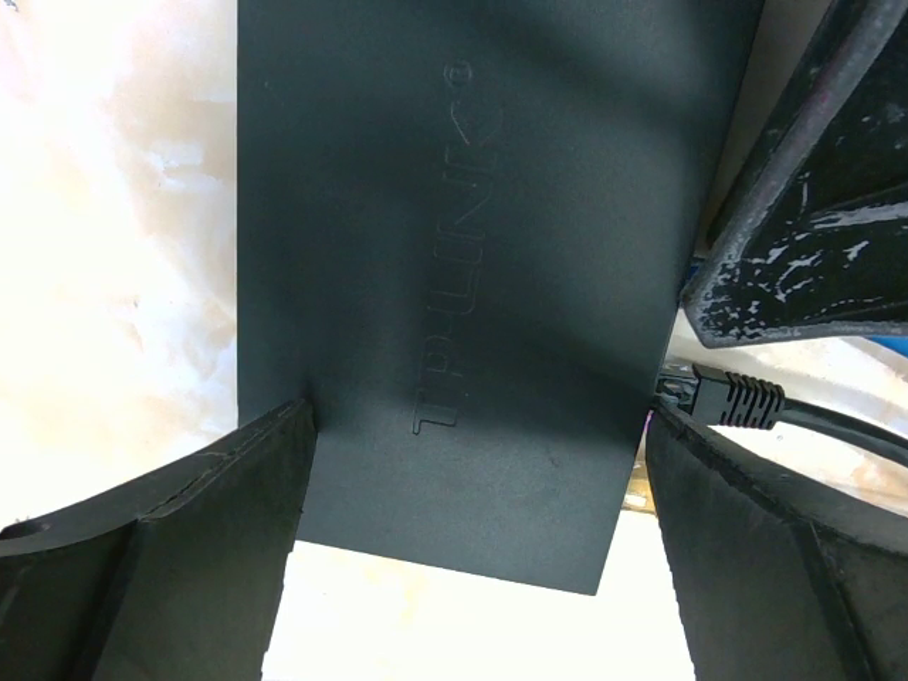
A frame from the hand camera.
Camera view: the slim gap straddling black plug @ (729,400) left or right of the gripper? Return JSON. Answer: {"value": "right"}
